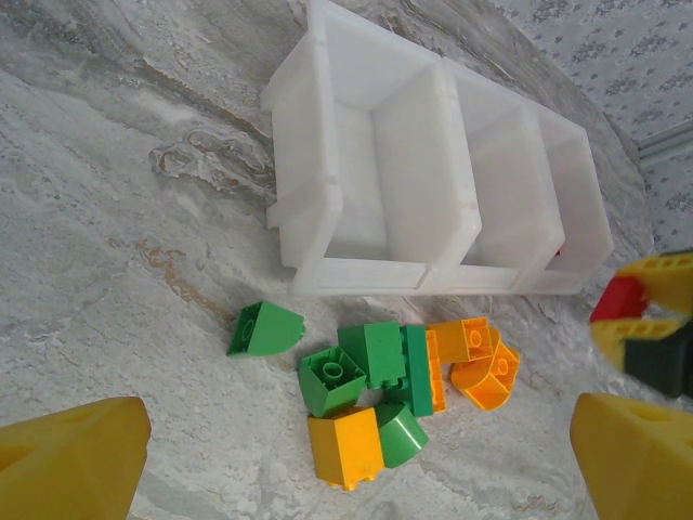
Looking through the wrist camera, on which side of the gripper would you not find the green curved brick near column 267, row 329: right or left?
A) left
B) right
B) right
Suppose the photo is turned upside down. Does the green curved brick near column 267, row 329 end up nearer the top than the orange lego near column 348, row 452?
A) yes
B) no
B) no
